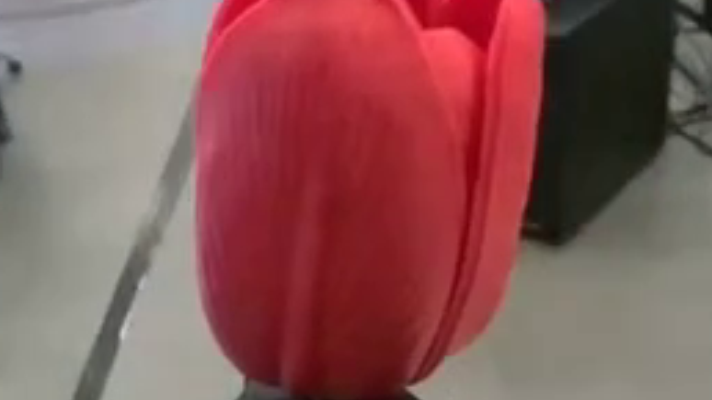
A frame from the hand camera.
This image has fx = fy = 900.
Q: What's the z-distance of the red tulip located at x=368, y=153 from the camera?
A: 8 cm
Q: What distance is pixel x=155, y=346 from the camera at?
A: 220 cm
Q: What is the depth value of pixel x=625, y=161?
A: 260 cm
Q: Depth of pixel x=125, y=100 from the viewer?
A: 368 cm
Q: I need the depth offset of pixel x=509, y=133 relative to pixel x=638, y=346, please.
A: -194 cm
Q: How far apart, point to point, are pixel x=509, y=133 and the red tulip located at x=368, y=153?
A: 2 cm
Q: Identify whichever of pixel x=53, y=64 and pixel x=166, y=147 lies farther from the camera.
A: pixel x=53, y=64
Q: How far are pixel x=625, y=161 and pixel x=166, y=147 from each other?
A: 156 cm
